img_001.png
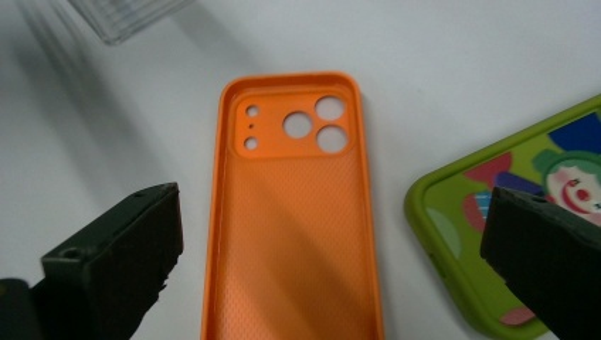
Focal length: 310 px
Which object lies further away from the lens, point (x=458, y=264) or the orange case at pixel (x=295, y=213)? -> orange case at pixel (x=295, y=213)
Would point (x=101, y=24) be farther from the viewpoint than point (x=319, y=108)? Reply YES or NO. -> YES
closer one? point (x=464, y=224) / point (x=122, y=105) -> point (x=464, y=224)
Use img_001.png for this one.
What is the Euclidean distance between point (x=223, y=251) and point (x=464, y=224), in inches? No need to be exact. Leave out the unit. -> 4
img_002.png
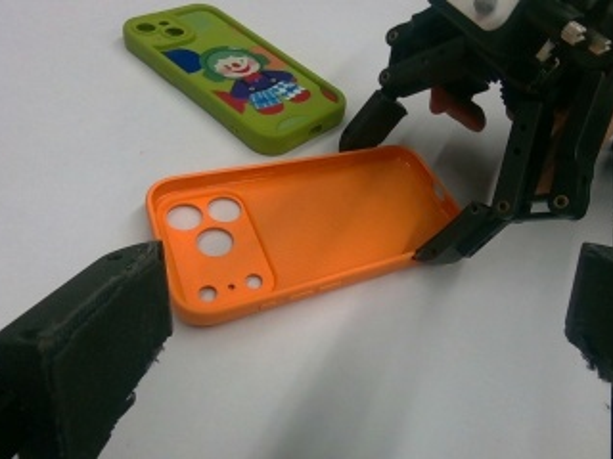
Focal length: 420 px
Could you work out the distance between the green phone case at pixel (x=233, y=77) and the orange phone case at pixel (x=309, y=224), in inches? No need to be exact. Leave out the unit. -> 5
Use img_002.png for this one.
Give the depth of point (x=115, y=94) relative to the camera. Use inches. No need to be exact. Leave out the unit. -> 10
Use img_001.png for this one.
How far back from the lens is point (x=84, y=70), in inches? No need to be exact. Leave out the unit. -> 8
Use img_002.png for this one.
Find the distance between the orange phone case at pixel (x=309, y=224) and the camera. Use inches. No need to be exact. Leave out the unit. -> 8
